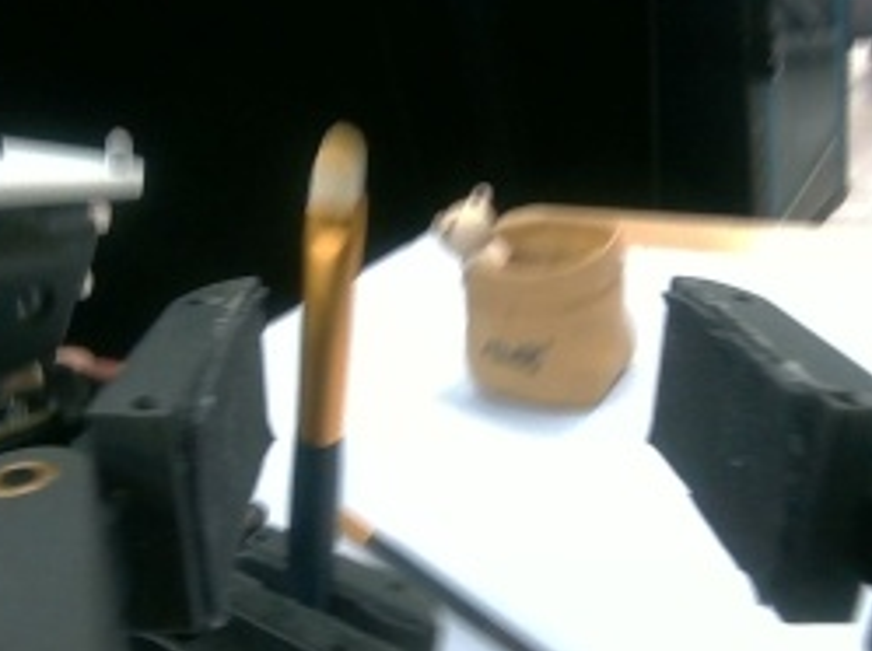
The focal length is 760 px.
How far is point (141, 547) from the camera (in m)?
0.08
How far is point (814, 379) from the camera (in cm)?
7.7
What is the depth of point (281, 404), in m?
0.45
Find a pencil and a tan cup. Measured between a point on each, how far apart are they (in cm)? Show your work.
Pencil: at (362, 533), depth ≈ 32.2 cm
Tan cup: at (548, 299), depth ≈ 34.1 cm
Difference across the image ≈ 13.0 cm
Depth difference = 34.1 - 32.2 = 1.9 cm
Straight-line distance = √(difference across the image² + depth difference²) = √(13.0² + 1.9²) = 13.1 cm
